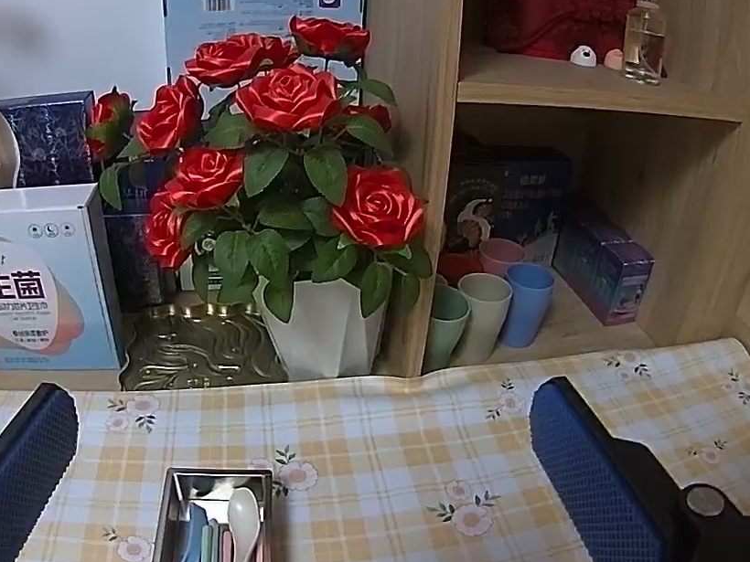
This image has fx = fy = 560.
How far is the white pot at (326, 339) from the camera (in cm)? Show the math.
Actual size: about 12.5 cm
Edges: (269, 333), (380, 327)
Size in the image = sqrt((380 - 269)^2 + (333 - 327)^2) = 111 px
Depth = focal length * actual size / size in the image = 560 * 12.5 / 111 = 63.1 cm
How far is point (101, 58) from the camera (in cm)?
79.7
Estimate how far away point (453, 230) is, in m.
0.788
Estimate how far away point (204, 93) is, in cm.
52.9
